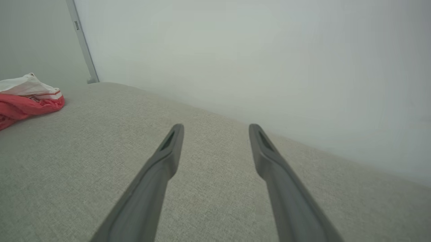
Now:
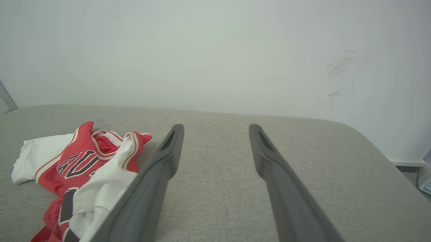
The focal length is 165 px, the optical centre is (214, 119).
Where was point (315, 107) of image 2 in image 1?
out of view
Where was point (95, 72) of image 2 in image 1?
[173, 60]
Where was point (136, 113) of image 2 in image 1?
[211, 124]
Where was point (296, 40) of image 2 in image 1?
out of view
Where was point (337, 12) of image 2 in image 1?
out of view
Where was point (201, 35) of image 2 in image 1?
[322, 34]
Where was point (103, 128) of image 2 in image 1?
hidden
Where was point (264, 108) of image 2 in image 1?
[380, 155]
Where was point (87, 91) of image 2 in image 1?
[161, 78]
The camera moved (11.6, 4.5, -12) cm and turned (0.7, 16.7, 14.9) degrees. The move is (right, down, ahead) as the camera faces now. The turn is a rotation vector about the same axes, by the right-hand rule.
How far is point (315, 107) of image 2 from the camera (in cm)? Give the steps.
Same point in image 1: out of view, so can't triangulate
Depth by eye: about 60.7 cm
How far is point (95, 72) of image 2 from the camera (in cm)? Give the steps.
Same point in image 1: (173, 60)
Lens distortion: small
With the camera's turn undone = (173, 60) rotated by (-0.7, -16.7, -14.9) degrees = (101, 75)
Disparity in x = 101 - 95 = 6 px, too small to triangulate
Depth by eye: about 63.5 cm
